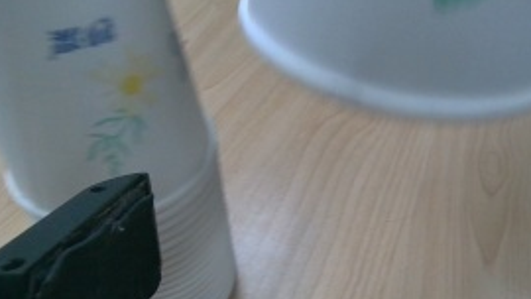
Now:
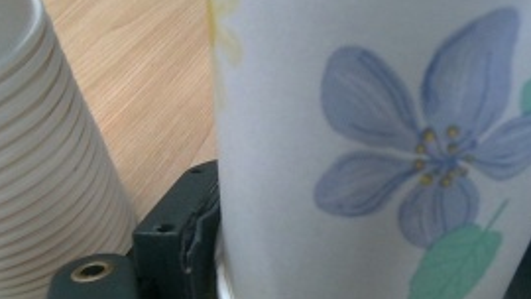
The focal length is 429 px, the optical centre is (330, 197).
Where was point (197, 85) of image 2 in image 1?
[276, 144]
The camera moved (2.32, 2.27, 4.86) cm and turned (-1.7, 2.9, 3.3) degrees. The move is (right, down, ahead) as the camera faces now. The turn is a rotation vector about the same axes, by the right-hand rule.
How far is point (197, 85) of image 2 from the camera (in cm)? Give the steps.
Match in image 1: (276, 144)
Lens distortion: small
Without the rotation = (276, 144) rotated by (1.7, -2.9, -3.3) degrees = (250, 134)
Disparity in x = 250 - 197 = 53 px
Pixels from centre = 250 - 330 = -80 px
Depth = (focal length * move right - pixels from centre * move ahead) / disparity = (429 * 2.32 - (-80) * 4.86) / 53 = (995.28 - (-388.8)) / 53 = 1384.08 / 53 = 26.1 cm
